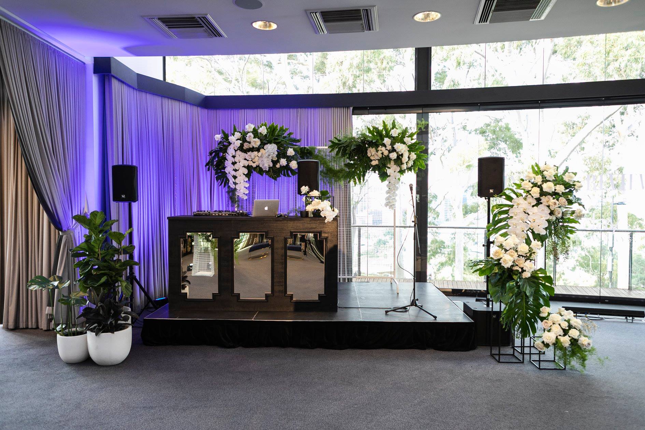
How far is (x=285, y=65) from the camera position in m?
7.20

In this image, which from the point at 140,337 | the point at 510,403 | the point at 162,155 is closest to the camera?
the point at 510,403

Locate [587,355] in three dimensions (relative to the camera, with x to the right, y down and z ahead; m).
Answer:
(2.50, 1.33, 3.96)

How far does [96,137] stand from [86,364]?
282 cm

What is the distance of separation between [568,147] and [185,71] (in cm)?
634

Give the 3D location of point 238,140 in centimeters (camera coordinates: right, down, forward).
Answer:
(-107, -95, 532)

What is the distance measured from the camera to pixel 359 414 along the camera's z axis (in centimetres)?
298

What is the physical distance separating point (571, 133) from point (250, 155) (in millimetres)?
4879

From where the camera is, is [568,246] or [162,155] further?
[162,155]

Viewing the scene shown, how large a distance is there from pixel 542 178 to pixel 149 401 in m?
3.82

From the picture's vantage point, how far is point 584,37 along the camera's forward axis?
6.28 m

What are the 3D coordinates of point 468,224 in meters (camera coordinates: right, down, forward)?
(2.39, 0.16, 6.85)

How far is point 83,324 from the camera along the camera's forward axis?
173 inches

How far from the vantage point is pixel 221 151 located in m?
5.65

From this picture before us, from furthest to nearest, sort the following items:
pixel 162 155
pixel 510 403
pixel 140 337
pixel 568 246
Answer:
pixel 162 155
pixel 140 337
pixel 568 246
pixel 510 403

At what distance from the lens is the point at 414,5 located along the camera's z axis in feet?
12.0

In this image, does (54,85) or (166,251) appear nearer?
(54,85)

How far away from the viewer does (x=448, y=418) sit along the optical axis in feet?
9.55

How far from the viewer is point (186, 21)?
401 cm

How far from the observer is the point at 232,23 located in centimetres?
407

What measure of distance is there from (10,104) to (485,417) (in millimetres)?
5151

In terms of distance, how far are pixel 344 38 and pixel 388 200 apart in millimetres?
1894

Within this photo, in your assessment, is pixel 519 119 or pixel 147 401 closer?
pixel 147 401
